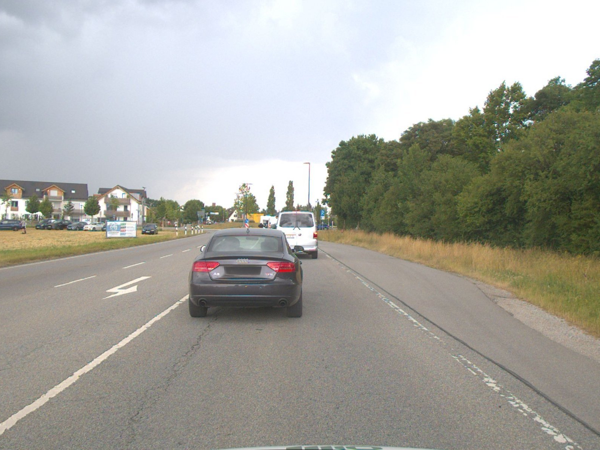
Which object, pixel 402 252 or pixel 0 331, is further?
pixel 402 252

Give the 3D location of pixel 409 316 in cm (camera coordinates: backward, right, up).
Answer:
(-1003, 181, -145)

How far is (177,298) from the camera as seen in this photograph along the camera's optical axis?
40.2 ft

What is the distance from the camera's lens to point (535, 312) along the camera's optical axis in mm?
11521

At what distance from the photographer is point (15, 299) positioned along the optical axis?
12178 mm

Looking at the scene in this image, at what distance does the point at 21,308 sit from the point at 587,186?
71.9ft

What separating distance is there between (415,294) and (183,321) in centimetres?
577

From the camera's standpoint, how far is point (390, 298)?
40.6 feet

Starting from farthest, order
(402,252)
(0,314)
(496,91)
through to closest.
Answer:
(496,91) → (402,252) → (0,314)

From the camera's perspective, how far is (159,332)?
27.9 ft

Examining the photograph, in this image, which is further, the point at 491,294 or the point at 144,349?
the point at 491,294

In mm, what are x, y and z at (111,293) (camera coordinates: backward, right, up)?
(-13244, -4122, -1417)

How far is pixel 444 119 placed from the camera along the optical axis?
73.1m

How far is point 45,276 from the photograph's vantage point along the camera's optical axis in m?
17.7

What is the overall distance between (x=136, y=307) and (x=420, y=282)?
805cm

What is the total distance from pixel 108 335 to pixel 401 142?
63596 millimetres

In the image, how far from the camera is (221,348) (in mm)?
7413

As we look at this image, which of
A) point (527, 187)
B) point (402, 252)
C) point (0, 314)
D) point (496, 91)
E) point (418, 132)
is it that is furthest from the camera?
point (418, 132)

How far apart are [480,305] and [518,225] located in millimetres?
23732

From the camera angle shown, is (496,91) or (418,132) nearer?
(496,91)

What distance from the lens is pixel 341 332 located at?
8387 millimetres

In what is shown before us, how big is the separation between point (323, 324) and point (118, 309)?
12.5ft

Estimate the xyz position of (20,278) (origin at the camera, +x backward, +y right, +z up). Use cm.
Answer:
(-1688, -778, -142)
